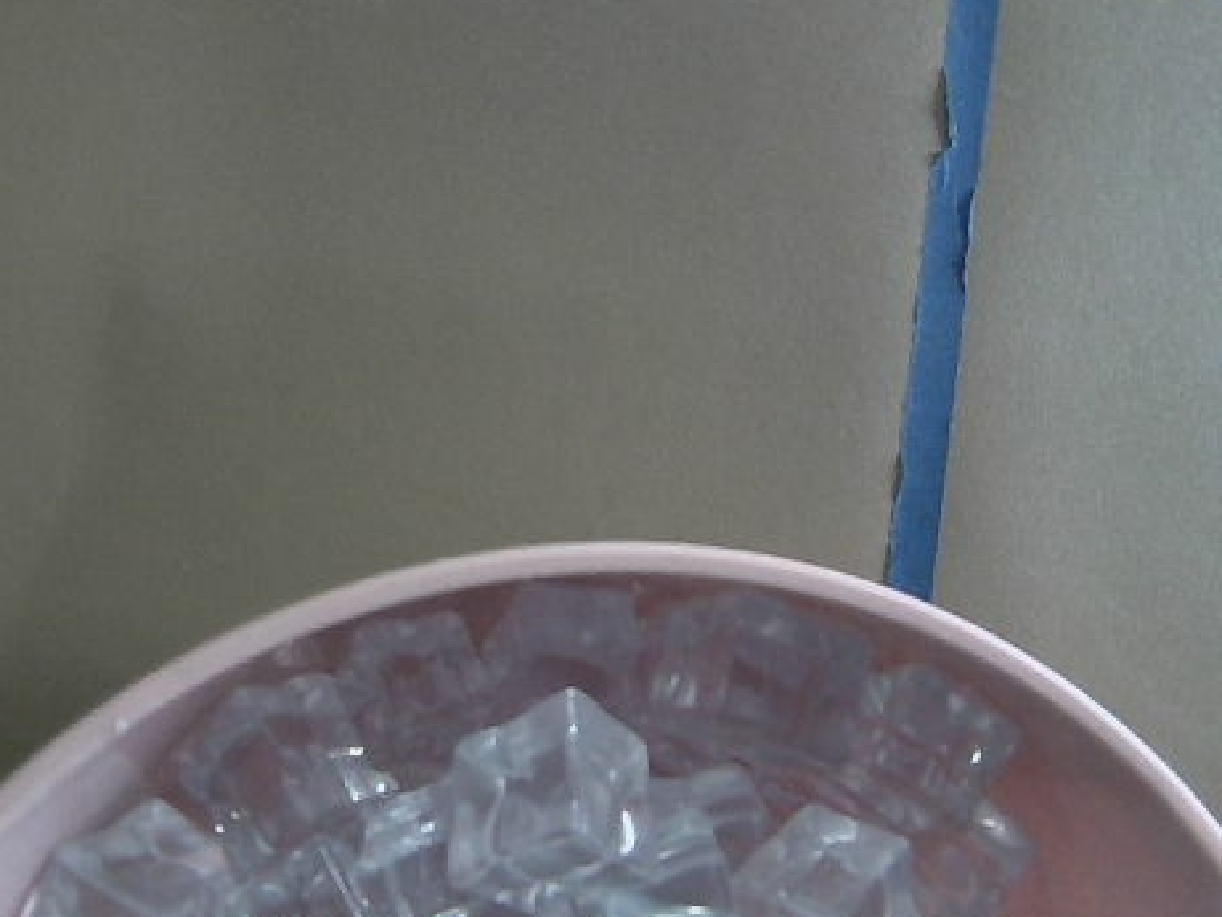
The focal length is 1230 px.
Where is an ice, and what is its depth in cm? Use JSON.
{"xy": [547, 788], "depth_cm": 17.0}
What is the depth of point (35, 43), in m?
0.230
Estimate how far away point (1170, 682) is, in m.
0.257
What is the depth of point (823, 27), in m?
0.244
